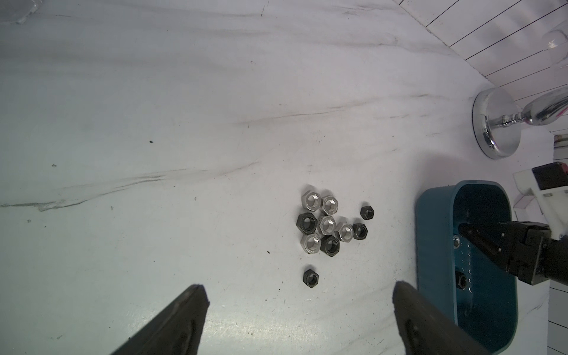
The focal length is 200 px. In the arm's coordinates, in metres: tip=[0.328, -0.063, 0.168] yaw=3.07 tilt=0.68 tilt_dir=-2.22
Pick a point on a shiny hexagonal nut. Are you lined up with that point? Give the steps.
Shiny hexagonal nut: pixel (310, 197)
Going straight down, the gripper lands at: (239, 235)
Error right in the picture ≈ 0.092 m
Error up in the picture ≈ 0.042 m
Picture right, in the arm's axes = (cos(yaw), sin(yaw)) = (cos(3.07), sin(3.07)) = (-0.997, 0.072)
Picture up, in the arm's axes = (-sin(yaw), cos(yaw)) = (-0.072, -0.997)
Move = error right × picture right + error up × picture up = 0.092 × (-0.997, 0.072) + 0.042 × (-0.072, -0.997) = (-0.095, -0.035) m
Goal = tip + move = (0.328, -0.063) + (-0.095, -0.035) = (0.233, -0.098) m
Distance to move = √((-0.095)² + (-0.035)²) = 0.101 m
Lined up (within 0.02 m)? 0.101 ≥ 0.02, so no
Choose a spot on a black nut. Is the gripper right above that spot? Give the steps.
Black nut: pixel (310, 275)
Going straight down, the gripper lands at: (239, 235)
Error right in the picture ≈ 0.089 m
Error up in the picture ≈ -0.052 m
Picture right, in the arm's axes = (cos(yaw), sin(yaw)) = (cos(3.07), sin(3.07)) = (-0.997, 0.072)
Picture up, in the arm's axes = (-sin(yaw), cos(yaw)) = (-0.072, -0.997)
Move = error right × picture right + error up × picture up = 0.089 × (-0.997, 0.072) + (-0.052) × (-0.072, -0.997) = (-0.085, 0.058) m
Goal = tip + move = (0.328, -0.063) + (-0.085, 0.058) = (0.243, -0.005) m
Distance to move = √((-0.085)² + 0.058²) = 0.103 m
Lined up (within 0.02 m)? 0.103 ≥ 0.02, so no
